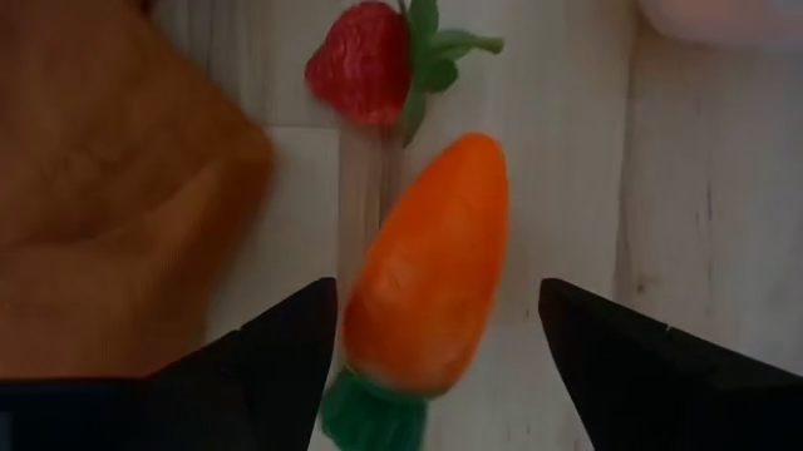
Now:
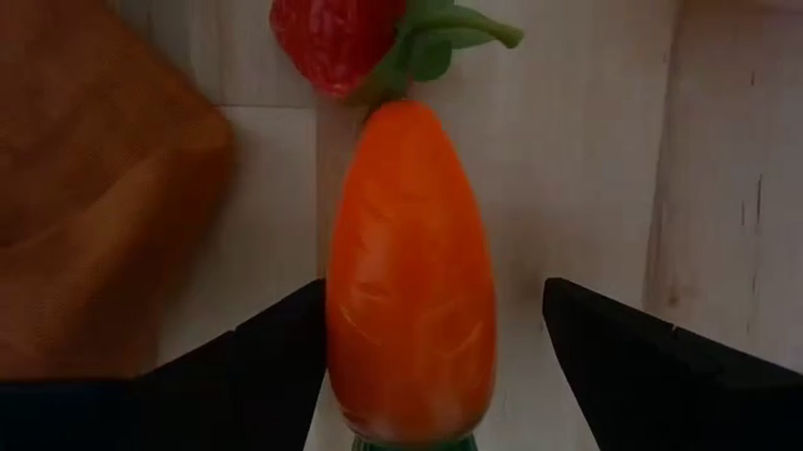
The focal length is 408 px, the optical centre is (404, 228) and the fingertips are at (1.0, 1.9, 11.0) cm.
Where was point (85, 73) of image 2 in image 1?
[161, 102]
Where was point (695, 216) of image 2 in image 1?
[656, 217]
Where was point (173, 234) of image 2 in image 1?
[224, 229]
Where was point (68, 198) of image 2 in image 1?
[141, 201]
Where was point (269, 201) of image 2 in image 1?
[298, 203]
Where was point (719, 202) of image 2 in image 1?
[676, 205]
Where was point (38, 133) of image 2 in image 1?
[122, 150]
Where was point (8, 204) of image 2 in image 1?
[97, 206]
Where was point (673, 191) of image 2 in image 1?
[636, 196]
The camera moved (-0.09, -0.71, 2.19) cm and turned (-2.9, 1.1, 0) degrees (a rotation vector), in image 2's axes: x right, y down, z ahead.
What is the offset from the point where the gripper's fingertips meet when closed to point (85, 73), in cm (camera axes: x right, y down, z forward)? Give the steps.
Match in image 1: (161, 102)
Lens distortion: small
With the camera's turn undone = (161, 102) rotated by (2.9, -1.1, 0) degrees = (146, 77)
Parallax in x = 146 - 85 = 61 px
Pixels from centre = 146 - 404 = -258 px
Depth = (focal length · move right - pixels from centre · move ahead) / parallax = (408 · (-0.09) - (-258) · 2.19) / 61 = (-36.72 - (-565.02)) / 61 = 528.3 / 61 = 8.7 cm
Right of the camera ≈ -6.9 cm
Down from the camera ≈ -3.4 cm
Offset = (right, down, depth) - fingertips = (-6.9, -3.4, 8.7) - (1.0, 1.9, 11.0) = (-7.9, -5.3, -2.3) cm
Is that point where the fingertips would close? no
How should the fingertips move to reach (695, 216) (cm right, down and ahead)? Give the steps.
Match in image 1: (656, 217)
Lens distortion: small
With the camera's turn undone = (656, 217) rotated by (2.9, -1.1, 0) degrees = (646, 197)
Parallax in x = 646 - 695 = -49 px
Pixels from centre = 646 - 404 = 242 px
Depth = (focal length · move right - pixels from centre · move ahead) / parallax = (408 · (-0.09) - 242 · 2.19) / (-49) = (-36.72 - 529.98) / (-49) = -566.7 / (-49) = 11.6 cm
Right of the camera = (x - centre x) · depth / focal length = (695 - 404) · 11.6 / 408 = 8.3 cm
Down from the camera = (y - centre y) · depth / focal length = (216 - 228) · 11.6 / 408 = -0.3 cm
Offset = (right, down, depth) - fingertips = (8.3, -0.3, 11.6) - (1.0, 1.9, 11.0) = (7.3, -2.2, 0.6) cm
Is that point where the fingertips would close? no
